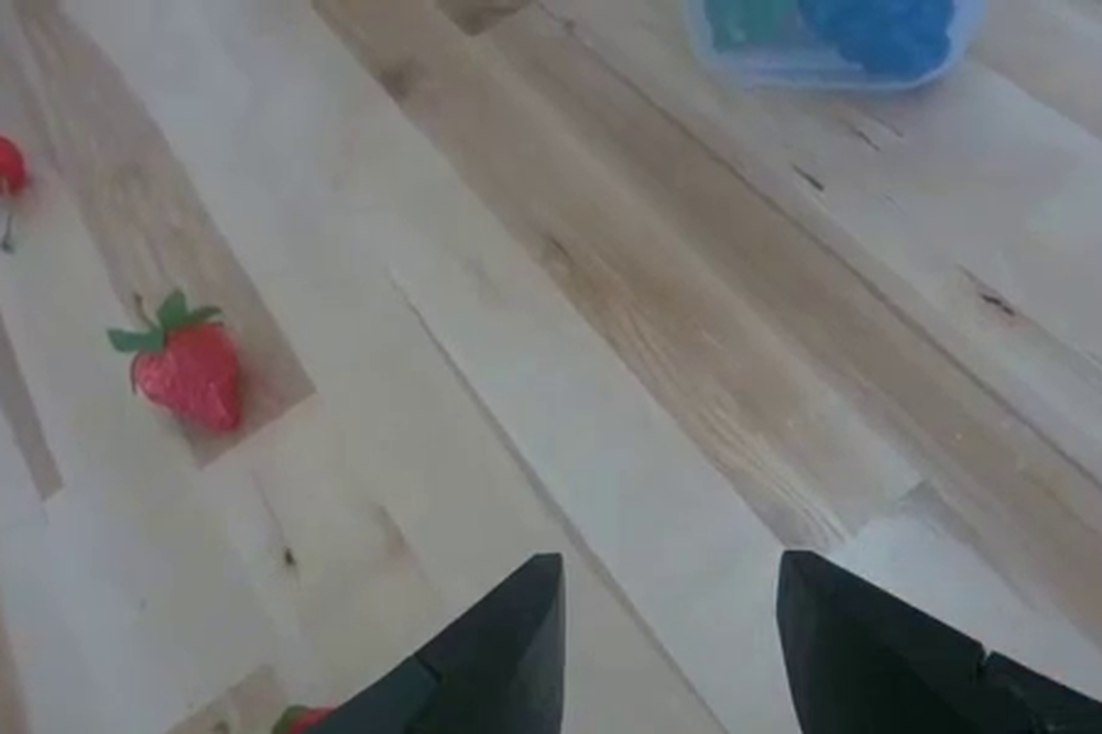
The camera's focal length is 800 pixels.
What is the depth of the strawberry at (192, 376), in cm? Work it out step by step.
True span ≈ 4.1 cm
Endpoints: (158, 314), (222, 430)
Span in pixels = sqrt((222 - 158)^2 + (430 - 314)^2) = 132 px
Depth = focal length * true span / span in pixels = 800 * 4.1 / 132 = 24.8 cm
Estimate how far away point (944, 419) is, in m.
0.232
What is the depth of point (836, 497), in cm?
22.7
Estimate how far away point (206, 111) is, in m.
0.346
